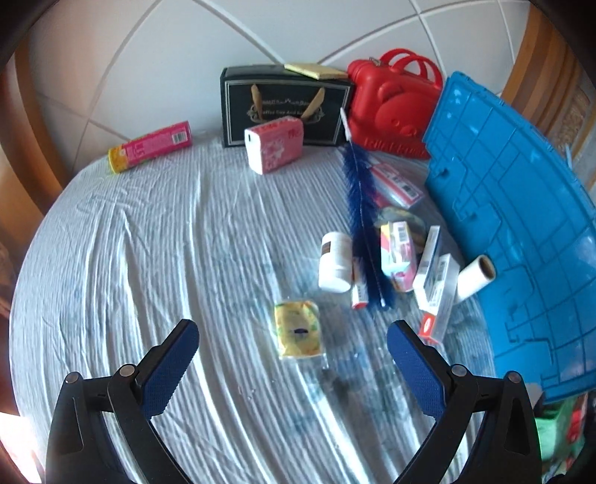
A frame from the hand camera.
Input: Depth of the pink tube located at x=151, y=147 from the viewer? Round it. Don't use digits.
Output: Forty-one centimetres
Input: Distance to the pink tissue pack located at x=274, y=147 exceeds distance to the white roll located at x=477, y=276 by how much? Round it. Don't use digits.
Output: Fourteen centimetres
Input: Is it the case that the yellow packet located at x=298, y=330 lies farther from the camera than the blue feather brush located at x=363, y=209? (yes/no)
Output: No
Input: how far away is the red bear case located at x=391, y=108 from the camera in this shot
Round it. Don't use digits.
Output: Forty centimetres
